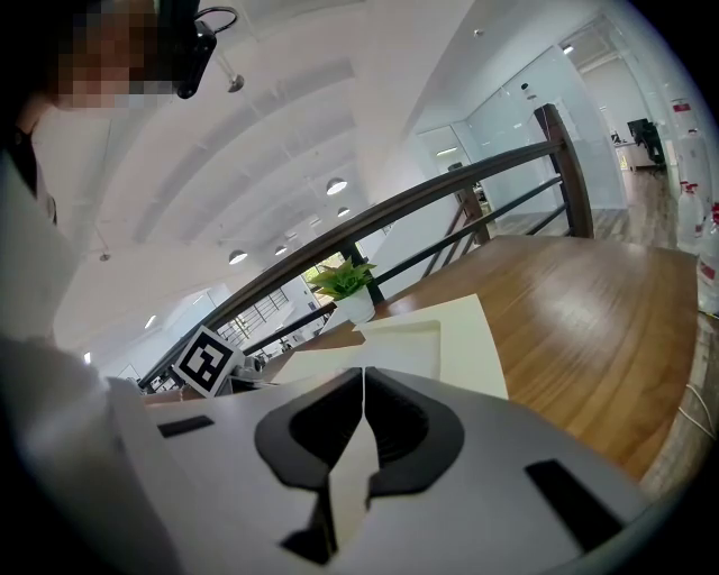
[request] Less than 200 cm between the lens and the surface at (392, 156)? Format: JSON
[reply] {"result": false}
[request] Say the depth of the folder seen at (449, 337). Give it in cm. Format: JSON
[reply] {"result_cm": 18.9}
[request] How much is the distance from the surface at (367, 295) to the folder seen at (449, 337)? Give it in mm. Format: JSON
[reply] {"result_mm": 298}
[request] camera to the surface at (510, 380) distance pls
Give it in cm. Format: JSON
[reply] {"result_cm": 14.6}
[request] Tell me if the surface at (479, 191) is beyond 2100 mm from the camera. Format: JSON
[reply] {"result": true}
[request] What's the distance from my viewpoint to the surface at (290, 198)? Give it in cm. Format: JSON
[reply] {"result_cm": 457.2}
